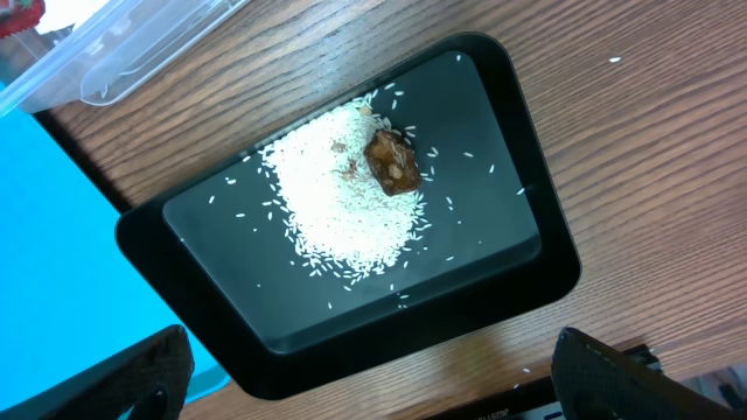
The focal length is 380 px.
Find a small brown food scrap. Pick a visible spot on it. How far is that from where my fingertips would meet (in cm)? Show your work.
Where the fingertips would meet: pixel (369, 347), depth ≈ 9.5 cm
Small brown food scrap: pixel (390, 155), depth ≈ 23.9 cm
Forward = object depth − fingertip depth = 23.9 − 9.5 = 14.4 cm
Right of the fingertips ≈ 1.3 cm
Down from the fingertips ≈ -6.8 cm
Straight-line distance = √(forward² + right² + down²) = √(14.4² + 1.3² + (-6.8)²) = 16.0 cm
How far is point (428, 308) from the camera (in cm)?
30.3
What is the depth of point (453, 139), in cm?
25.5
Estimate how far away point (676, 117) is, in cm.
24.7
